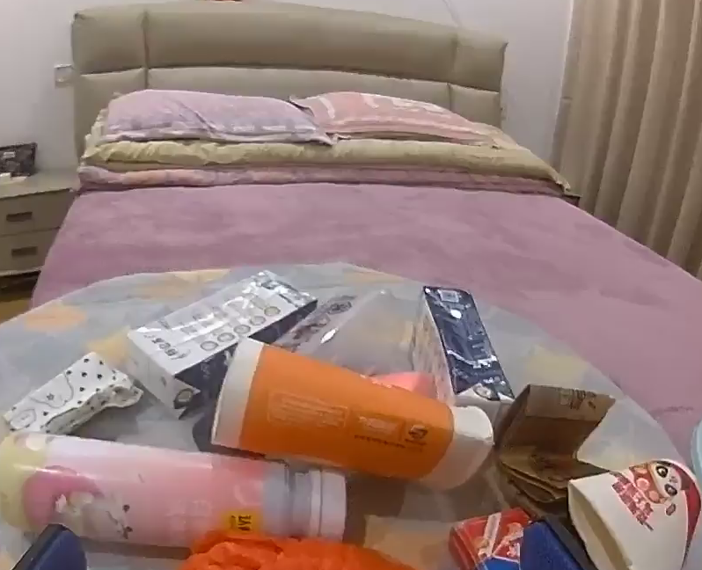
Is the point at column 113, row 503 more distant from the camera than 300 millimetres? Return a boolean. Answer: false
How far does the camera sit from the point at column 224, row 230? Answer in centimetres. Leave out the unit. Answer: 118.3
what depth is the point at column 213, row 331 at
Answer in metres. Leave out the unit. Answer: 0.341
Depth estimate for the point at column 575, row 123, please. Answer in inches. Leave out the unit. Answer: 101.4
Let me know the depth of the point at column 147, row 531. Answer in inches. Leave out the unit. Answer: 8.1
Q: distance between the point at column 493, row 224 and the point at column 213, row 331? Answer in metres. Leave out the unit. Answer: 1.233
